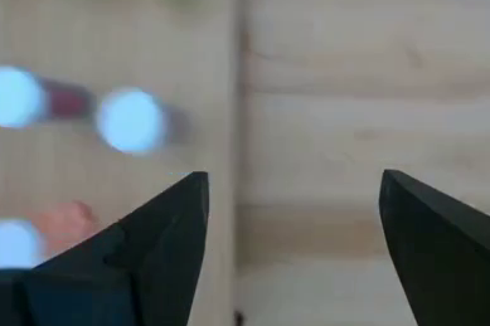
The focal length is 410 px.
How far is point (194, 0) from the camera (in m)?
0.24
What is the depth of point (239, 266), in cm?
28.3
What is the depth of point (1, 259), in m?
0.19
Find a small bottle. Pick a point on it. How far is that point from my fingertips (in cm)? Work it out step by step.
Where the fingertips would meet: pixel (296, 188), depth ≈ 10.9 cm
Small bottle: pixel (19, 100), depth ≈ 18.3 cm
Forward = object depth − fingertip depth = 18.3 − 10.9 = 7.4 cm
Right of the fingertips ≈ -11.8 cm
Down from the fingertips ≈ -2.7 cm
Total distance = √(forward² + right² + down²) = √(7.4² + (-11.8)² + (-2.7)²) = 14.2 cm
